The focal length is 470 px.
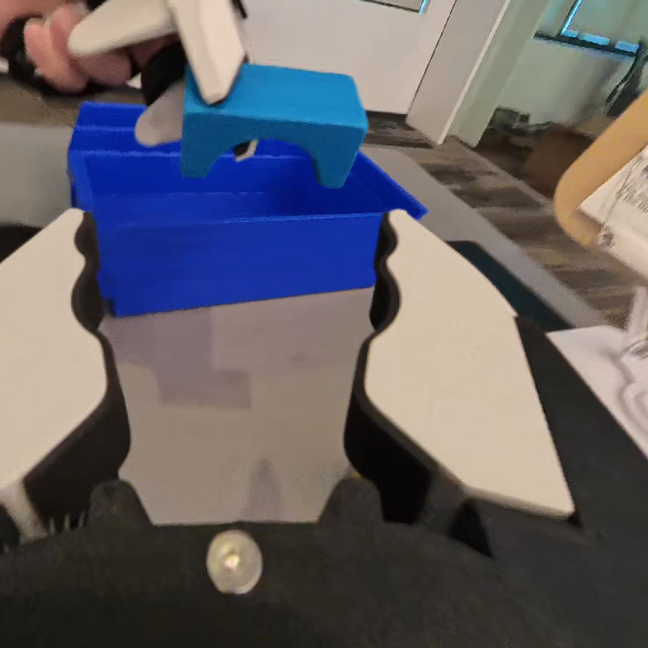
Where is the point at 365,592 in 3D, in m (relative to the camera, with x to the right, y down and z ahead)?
(0.003, 0.026, 0.056)

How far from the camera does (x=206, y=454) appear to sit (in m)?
0.32

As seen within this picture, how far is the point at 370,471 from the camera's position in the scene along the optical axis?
0.08m

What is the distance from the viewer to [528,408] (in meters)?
0.08

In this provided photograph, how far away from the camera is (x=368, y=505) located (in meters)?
0.07

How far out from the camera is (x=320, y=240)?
1.312ft

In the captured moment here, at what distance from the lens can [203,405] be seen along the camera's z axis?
34.1 cm

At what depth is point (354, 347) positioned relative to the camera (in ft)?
1.43

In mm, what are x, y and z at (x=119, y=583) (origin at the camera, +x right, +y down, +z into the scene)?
(-22, 26, 51)

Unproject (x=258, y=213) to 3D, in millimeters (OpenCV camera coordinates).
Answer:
(-82, -134, 544)

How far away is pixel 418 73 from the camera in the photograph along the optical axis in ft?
11.01

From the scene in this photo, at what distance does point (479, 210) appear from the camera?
268.4 centimetres
